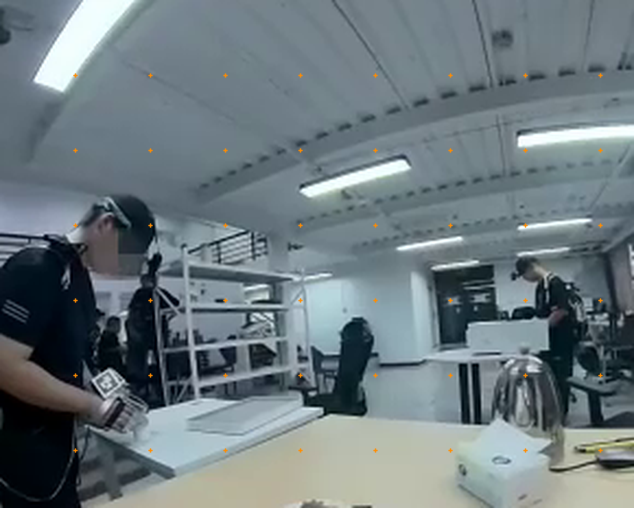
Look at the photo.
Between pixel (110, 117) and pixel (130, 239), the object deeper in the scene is pixel (110, 117).
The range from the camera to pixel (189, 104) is 2.62 meters.
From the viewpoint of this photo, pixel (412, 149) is 3.44 meters away.
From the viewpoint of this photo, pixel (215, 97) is 2.58 meters away.
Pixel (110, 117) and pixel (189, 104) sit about 0.66 meters from each other.
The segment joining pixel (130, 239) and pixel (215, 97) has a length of 1.96 meters.
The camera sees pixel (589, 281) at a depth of 4.10 meters.
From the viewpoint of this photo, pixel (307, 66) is 2.34 meters away.
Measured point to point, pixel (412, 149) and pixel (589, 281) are 3.52 meters apart.
